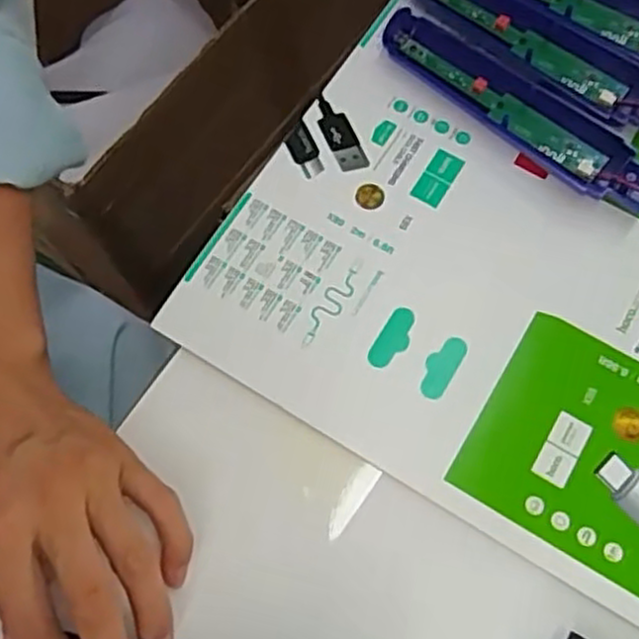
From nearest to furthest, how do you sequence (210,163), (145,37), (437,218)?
1. (437,218)
2. (210,163)
3. (145,37)

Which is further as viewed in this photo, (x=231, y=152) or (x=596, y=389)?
(x=231, y=152)

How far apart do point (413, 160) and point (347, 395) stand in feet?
0.454

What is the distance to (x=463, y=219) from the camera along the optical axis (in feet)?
1.310

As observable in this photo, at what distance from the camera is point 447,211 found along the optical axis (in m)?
0.401

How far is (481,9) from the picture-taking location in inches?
16.90

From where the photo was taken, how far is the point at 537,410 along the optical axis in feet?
1.193

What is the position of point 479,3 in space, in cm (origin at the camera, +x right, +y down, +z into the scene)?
(9.5, -18.8, 43.2)

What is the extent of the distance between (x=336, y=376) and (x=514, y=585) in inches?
5.07

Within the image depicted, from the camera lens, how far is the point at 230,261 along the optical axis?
0.390 metres

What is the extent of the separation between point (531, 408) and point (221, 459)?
0.156 meters

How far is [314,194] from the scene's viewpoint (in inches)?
15.82

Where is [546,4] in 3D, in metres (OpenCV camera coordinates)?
(0.134, -0.187, 0.430)

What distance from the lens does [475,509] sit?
1.149 feet

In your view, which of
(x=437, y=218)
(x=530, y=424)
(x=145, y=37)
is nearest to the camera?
(x=530, y=424)

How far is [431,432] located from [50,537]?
176mm

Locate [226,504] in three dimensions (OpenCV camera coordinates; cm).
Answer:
(-4.5, 9.0, 36.3)

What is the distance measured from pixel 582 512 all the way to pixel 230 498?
169mm

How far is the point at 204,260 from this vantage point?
0.389 metres

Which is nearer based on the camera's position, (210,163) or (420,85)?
(420,85)

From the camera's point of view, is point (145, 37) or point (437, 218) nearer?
point (437, 218)

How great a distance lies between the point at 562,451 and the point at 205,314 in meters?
0.191

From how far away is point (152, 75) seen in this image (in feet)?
3.154
